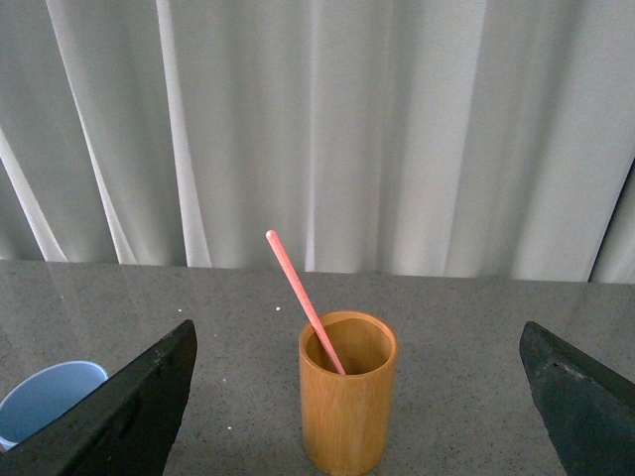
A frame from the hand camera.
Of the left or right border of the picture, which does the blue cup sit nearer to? Left
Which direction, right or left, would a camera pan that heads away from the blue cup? Right
